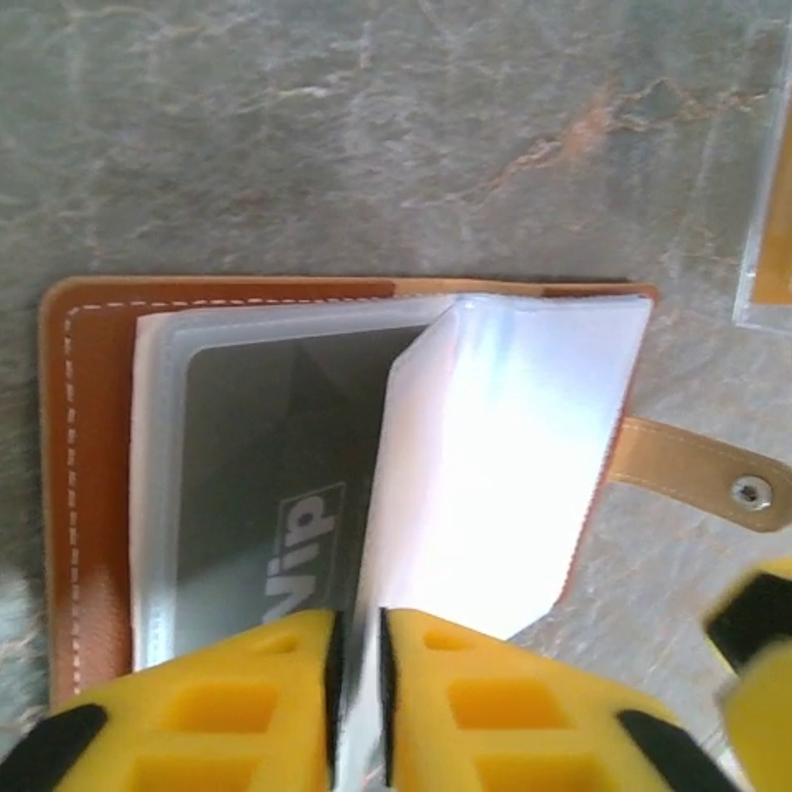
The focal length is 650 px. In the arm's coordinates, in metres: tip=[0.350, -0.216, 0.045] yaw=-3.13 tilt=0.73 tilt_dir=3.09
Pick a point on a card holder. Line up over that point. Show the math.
Card holder: pixel (96, 446)
Spot straight below the gripper: (270, 558)
Gap right in the image ≈ -0.021 m
Gap up in the image ≈ 0.027 m
Image right, in the arm's axes = (cos(yaw), sin(yaw)) = (cos(-3.13), sin(-3.13)) = (-1.000, -0.012)
Image up, in the arm's axes = (-sin(yaw), cos(yaw)) = (0.012, -1.000)
Move = gap right * image right + gap up * image up = -0.021 * (-1.000, -0.012) + 0.027 * (0.012, -1.000) = (0.021, -0.027) m
Target = tip + move = (0.350, -0.216) + (0.021, -0.027) = (0.371, -0.243) m
Distance to move = sqrt(0.021^2 + (-0.027)^2) = 0.034 m
Lined up to begin with (within 0.02 m)? 0.034 >= 0.02, so no
